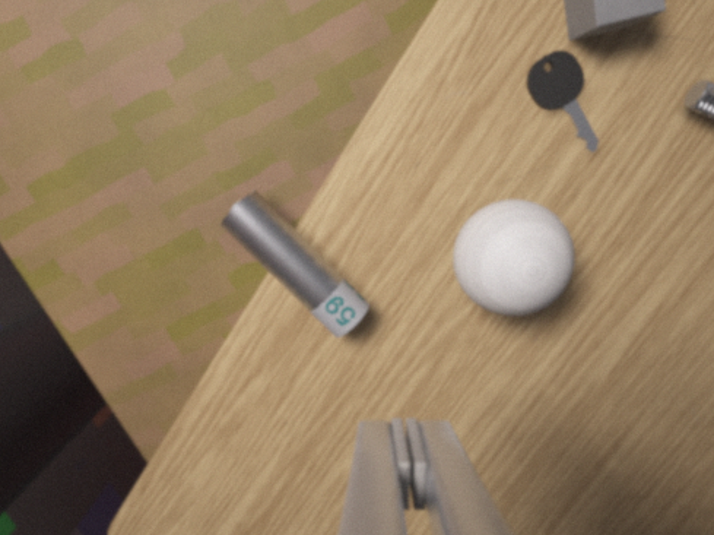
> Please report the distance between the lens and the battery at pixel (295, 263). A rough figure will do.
8 in
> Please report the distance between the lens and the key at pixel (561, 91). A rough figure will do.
8 in
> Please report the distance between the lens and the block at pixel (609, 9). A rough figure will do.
7 in
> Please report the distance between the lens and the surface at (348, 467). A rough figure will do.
10 in
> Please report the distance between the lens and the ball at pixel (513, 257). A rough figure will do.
7 in
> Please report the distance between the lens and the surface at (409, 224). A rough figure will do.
9 in
